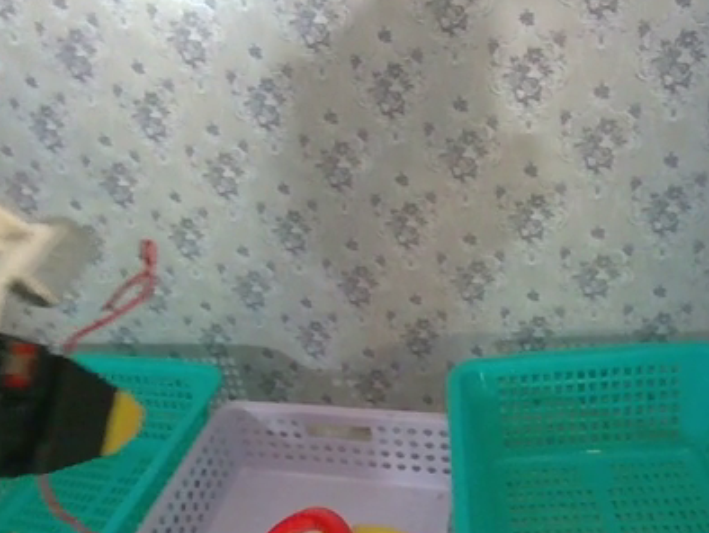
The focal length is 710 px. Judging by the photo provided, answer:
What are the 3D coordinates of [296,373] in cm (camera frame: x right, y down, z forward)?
(-6.7, 12.2, 79.3)

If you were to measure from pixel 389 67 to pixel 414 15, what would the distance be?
47 mm

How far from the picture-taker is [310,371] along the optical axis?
78.8 centimetres

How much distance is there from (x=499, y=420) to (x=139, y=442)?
40.5cm

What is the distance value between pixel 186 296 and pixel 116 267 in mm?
84

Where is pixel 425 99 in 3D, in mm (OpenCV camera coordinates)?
(62, -145, 622)

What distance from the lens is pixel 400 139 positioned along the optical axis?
643 mm

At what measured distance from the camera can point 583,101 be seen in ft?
1.963

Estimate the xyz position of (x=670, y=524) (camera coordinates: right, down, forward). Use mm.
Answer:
(272, 223, 597)

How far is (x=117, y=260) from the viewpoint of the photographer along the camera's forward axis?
2.510 ft

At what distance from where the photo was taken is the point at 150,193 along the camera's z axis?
2.354 feet

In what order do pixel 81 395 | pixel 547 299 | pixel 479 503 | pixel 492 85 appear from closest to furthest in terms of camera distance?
pixel 81 395, pixel 479 503, pixel 492 85, pixel 547 299

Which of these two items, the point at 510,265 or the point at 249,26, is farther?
the point at 510,265

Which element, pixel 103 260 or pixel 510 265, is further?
pixel 103 260

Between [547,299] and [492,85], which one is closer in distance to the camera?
[492,85]

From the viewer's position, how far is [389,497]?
0.668 m

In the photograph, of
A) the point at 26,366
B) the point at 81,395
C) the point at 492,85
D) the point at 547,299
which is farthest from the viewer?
the point at 547,299

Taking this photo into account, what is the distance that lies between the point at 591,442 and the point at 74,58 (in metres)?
0.616

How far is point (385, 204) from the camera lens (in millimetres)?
675

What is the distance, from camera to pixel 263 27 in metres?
0.618

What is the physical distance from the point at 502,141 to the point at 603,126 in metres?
0.084

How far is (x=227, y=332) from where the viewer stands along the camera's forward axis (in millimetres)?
783

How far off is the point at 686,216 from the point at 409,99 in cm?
26.6
